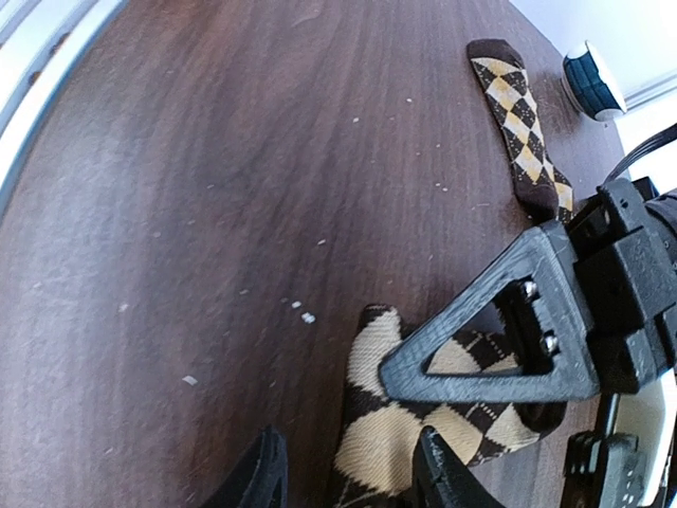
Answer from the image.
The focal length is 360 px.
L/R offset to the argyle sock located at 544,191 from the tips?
Close to 14.5 centimetres right.

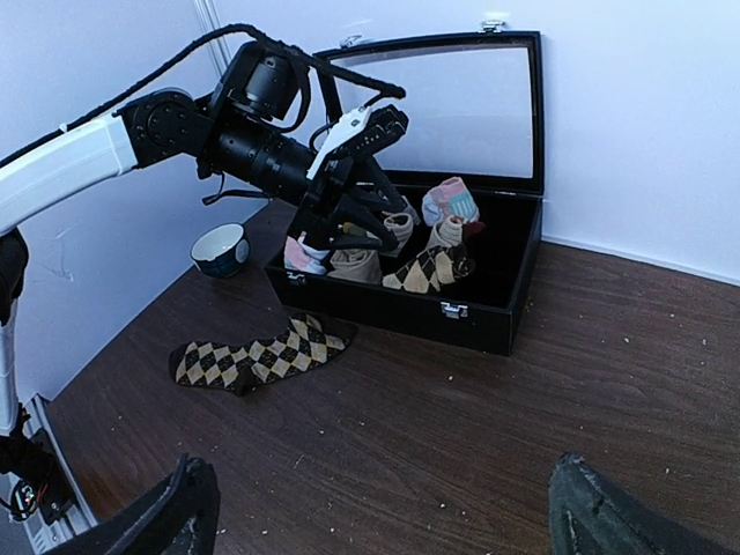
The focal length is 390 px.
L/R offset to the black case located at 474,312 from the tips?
Close to 10.5 centimetres right.

